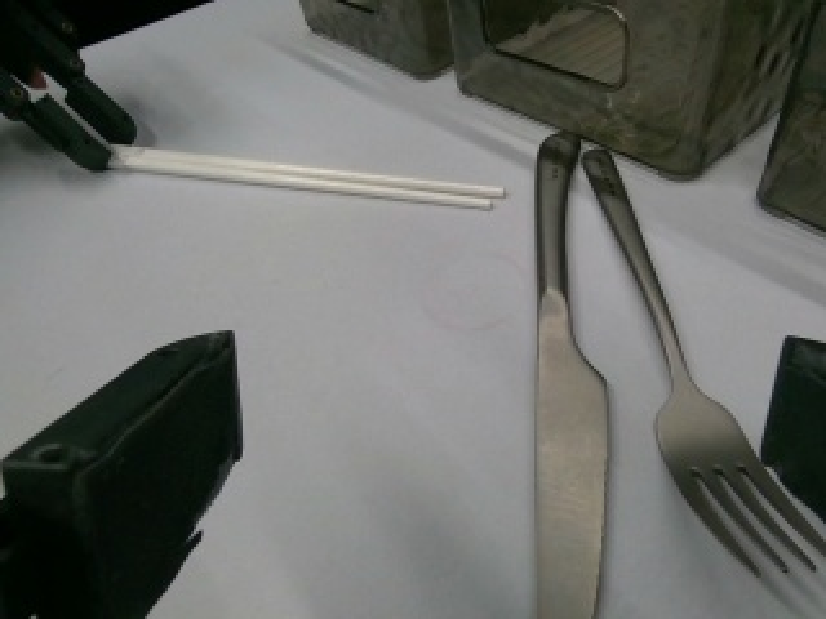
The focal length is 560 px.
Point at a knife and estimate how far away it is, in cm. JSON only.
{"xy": [571, 398], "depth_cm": 16.9}
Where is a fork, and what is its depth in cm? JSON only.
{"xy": [711, 457], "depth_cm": 15.0}
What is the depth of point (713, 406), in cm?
16.0
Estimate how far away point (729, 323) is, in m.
0.18
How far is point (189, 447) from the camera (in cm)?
7.3
